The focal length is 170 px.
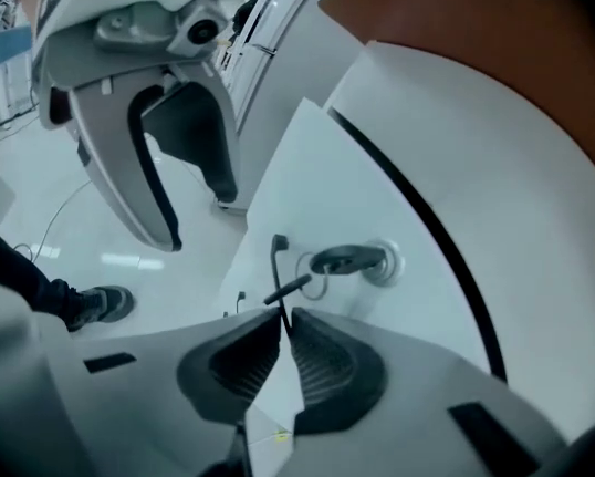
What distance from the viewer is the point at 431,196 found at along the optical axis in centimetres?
6.9

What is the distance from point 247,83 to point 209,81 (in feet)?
1.49

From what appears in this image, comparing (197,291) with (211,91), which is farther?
(197,291)

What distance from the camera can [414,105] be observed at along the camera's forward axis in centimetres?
7.0

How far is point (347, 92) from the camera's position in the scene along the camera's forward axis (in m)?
0.12

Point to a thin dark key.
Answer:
[292, 287]

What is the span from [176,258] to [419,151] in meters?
0.75

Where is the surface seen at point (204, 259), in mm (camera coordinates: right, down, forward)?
(-383, 92, 629)

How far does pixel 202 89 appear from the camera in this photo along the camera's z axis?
3.02 inches

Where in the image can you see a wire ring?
[317, 281]

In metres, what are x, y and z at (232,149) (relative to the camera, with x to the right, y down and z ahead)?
(-0.054, -0.074, 0.122)

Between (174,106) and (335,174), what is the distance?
12.8cm

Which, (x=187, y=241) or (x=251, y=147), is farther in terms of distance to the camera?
(x=187, y=241)

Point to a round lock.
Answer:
[390, 263]

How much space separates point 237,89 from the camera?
1.251 ft

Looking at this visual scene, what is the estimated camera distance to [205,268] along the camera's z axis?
0.61 metres

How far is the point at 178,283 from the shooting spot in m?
0.53

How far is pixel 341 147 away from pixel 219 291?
25.73 inches

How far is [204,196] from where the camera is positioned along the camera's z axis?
0.78 metres

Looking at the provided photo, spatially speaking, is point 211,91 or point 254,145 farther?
point 254,145
